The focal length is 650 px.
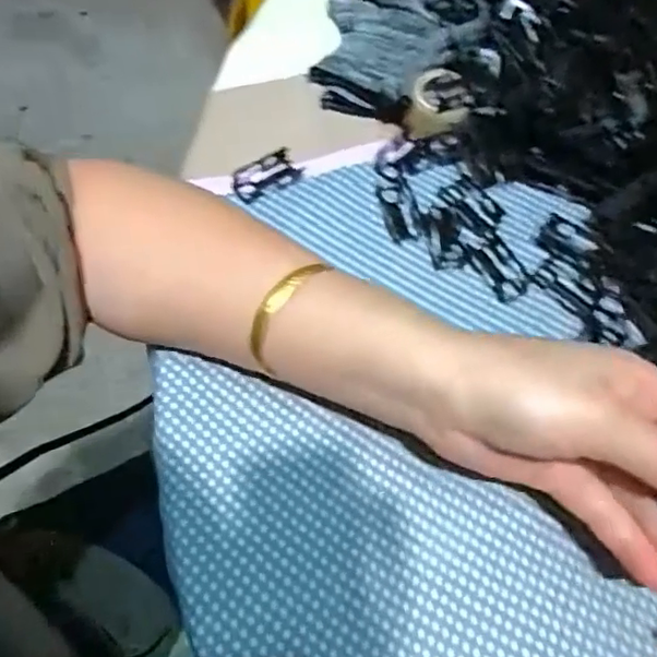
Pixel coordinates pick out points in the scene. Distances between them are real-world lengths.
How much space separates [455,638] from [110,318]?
209mm

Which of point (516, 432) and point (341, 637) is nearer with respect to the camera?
point (516, 432)

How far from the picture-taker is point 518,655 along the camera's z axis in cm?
26.8

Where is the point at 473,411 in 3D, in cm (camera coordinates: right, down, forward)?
(5.1, 2.9, 23.0)

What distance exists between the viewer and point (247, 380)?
1.046 feet

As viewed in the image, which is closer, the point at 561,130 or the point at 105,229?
the point at 105,229

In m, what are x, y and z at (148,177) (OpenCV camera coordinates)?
(-0.084, -0.071, 0.306)

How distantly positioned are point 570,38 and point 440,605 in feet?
1.033

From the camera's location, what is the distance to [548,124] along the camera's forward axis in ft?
1.238

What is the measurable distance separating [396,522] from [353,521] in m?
0.020

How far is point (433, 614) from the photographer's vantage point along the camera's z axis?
0.272 m

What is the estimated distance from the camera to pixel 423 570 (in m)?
0.280

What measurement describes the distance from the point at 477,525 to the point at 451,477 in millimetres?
24

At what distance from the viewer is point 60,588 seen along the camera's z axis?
455 mm

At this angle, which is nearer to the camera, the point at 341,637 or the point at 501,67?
the point at 341,637

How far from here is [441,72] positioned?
393mm

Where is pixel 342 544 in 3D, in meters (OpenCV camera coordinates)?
(0.006, 0.093, 0.282)

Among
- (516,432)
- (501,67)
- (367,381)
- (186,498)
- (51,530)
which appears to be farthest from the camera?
(51,530)

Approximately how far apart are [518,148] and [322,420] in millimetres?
204

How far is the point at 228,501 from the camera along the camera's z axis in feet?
0.949

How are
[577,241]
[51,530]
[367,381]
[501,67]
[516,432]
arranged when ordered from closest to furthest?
1. [516,432]
2. [367,381]
3. [577,241]
4. [501,67]
5. [51,530]

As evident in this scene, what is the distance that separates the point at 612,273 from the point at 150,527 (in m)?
0.398

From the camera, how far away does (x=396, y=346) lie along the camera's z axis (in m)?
0.246
